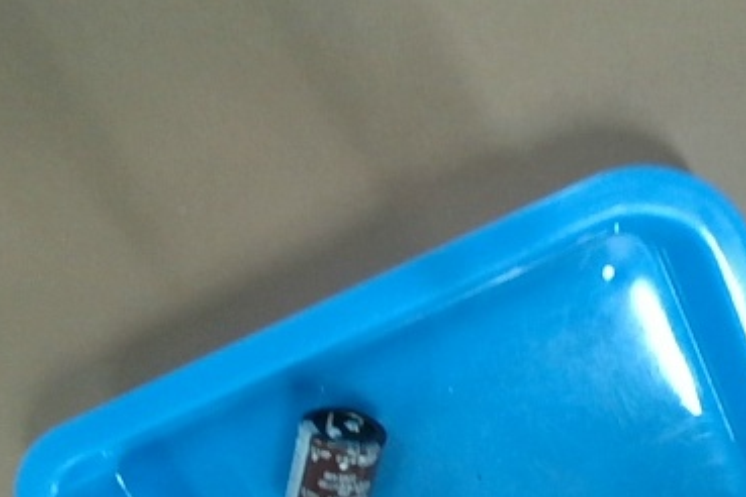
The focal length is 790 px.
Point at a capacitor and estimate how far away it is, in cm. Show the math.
Pixel: (332, 483)
Edges: (289, 476), (370, 491)
Size in pixels = √((370 - 289)² + (491 - 476)²) = 82 px
Real size ≈ 2.8 cm
Distance = focal length × real size / size in pixels = 790 × 2.8 / 82 = 27.0 cm
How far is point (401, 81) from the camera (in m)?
0.25
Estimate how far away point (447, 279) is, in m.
0.24
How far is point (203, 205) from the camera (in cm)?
26.6
